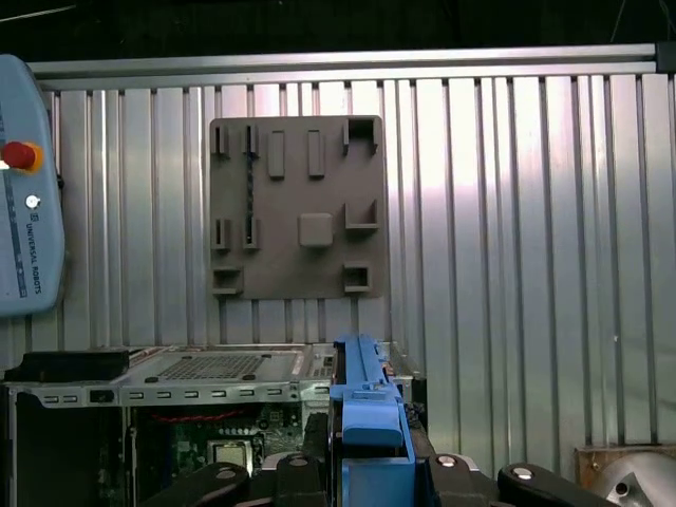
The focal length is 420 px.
camera to the surface at (634, 386) distance pls
(in centimeters)
50.1 cm.

Depth check: is the surface at (424, 23) in front of the surface at (385, 94) from the camera's point of view?
No.

depth of the surface at (424, 276)
(in centimeters)
50.3 cm.

